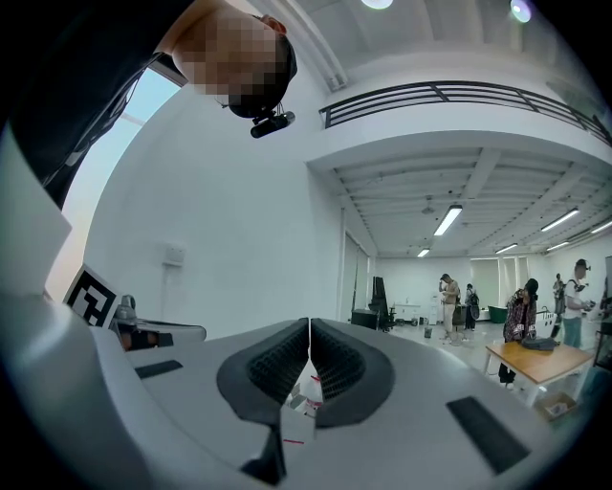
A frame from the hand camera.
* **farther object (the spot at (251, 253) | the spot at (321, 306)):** the spot at (321, 306)
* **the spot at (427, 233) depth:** 310 cm
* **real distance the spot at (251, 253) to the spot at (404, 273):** 544 cm
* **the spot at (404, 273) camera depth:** 463 cm
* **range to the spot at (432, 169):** 132 cm
